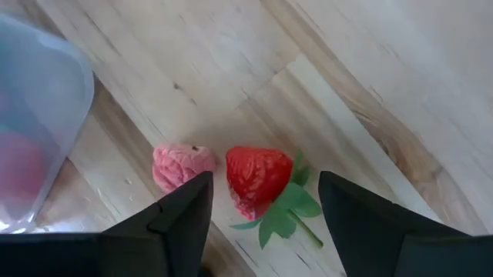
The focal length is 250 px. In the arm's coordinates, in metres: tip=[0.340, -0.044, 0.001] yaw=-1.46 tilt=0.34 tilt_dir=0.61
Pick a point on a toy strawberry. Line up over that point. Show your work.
Toy strawberry: at (258, 178)
Going straight down, the gripper lands at: (271, 184)
Gap right in the image ≈ -0.003 m
Gap up in the image ≈ 0.005 m
Image right, in the arm's axes = (cos(yaw), sin(yaw)) = (cos(-1.46), sin(-1.46)) = (0.111, -0.994)
Image up, in the arm's axes = (-sin(yaw), cos(yaw)) = (0.994, 0.111)
Move = gap right · image right + gap up · image up = -0.003 · (0.111, -0.994) + 0.005 · (0.994, 0.111) = (0.005, 0.004) m
Target = tip + move = (0.340, -0.044) + (0.005, 0.004) = (0.345, -0.040) m
Length of the move = √(0.005² + 0.004²) = 0.006 m
Lined up before the move (within 0.02 m)? 0.006 < 0.02, so yes
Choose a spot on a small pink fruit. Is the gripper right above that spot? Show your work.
Small pink fruit: at (183, 166)
Going straight down, the gripper lands at: (271, 184)
Gap right in the image ≈ -0.036 m
Gap up in the image ≈ 0.009 m
Image right, in the arm's axes = (cos(yaw), sin(yaw)) = (cos(-1.46), sin(-1.46)) = (0.111, -0.994)
Image up, in the arm's axes = (-sin(yaw), cos(yaw)) = (0.994, 0.111)
Move = gap right · image right + gap up · image up = -0.036 · (0.111, -0.994) + 0.009 · (0.994, 0.111) = (0.005, 0.037) m
Target = tip + move = (0.340, -0.044) + (0.005, 0.037) = (0.345, -0.007) m
Length of the move = √(0.005² + 0.037²) = 0.037 m
Lined up (within 0.02 m)? 0.037 ≥ 0.02, so no
